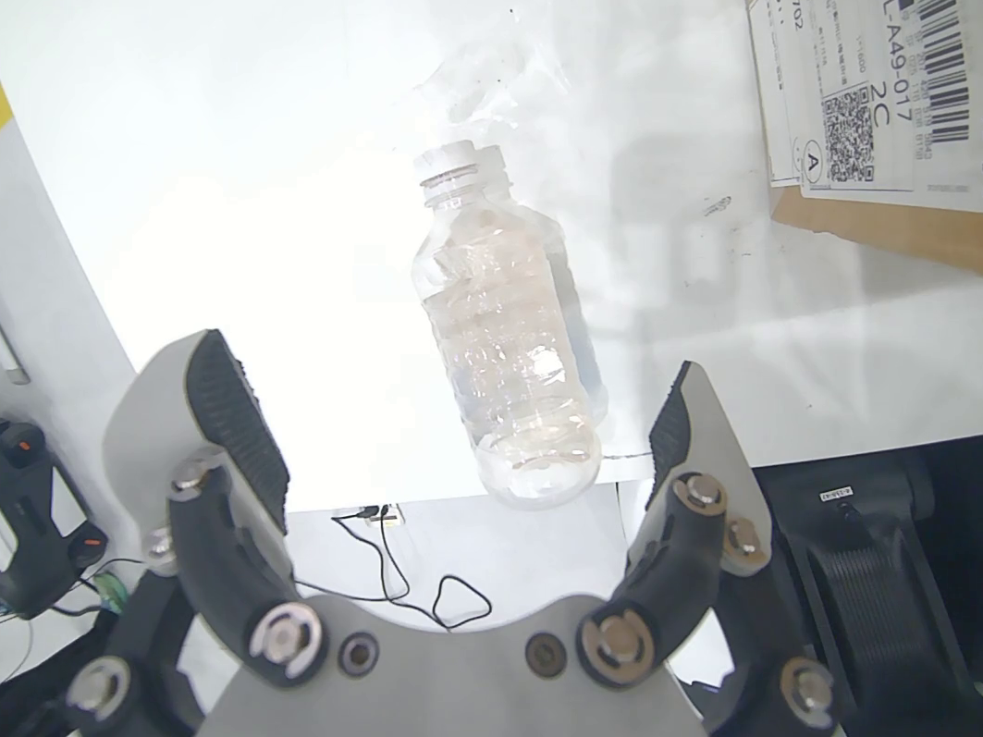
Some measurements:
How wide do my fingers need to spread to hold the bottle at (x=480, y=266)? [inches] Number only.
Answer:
2.5
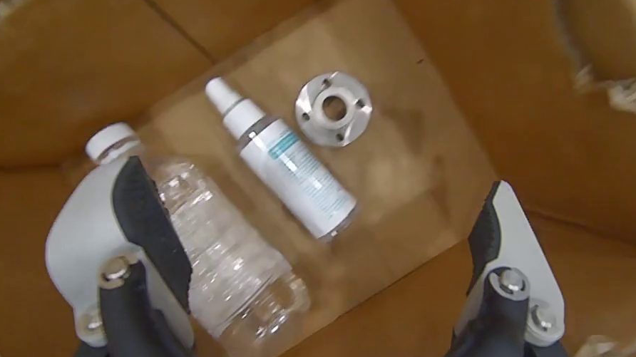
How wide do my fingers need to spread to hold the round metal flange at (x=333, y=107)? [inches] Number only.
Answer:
2.4
